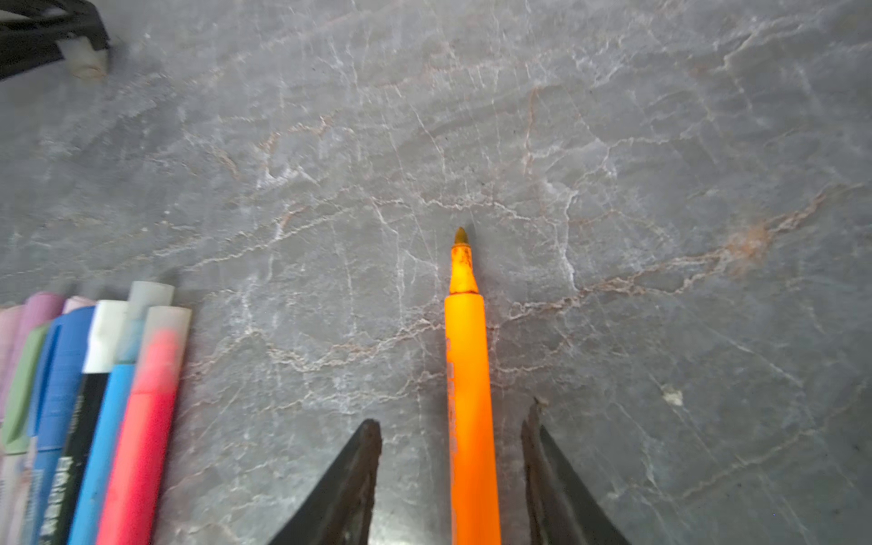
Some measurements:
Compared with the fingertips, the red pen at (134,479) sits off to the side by 13 centimeters left.
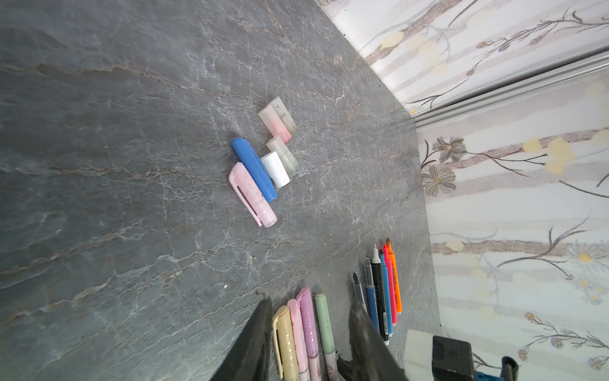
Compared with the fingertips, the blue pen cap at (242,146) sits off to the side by 5 centimeters left.
